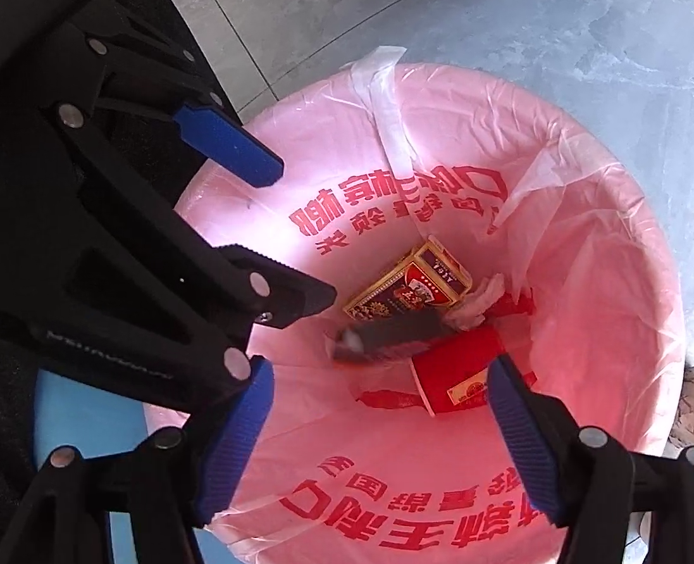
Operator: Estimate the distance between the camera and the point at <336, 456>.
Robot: Roughly 10.1 inches.
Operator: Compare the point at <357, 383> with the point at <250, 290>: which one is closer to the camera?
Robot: The point at <250, 290>.
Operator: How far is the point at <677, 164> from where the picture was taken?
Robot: Roughly 12.6 inches.
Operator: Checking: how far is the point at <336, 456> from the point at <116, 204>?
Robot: Roughly 9.2 inches.
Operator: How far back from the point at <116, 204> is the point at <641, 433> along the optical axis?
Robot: Roughly 1.3 inches.
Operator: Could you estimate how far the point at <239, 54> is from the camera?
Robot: Roughly 23.4 inches.
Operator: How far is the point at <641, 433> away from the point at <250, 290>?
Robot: Roughly 5.6 inches.
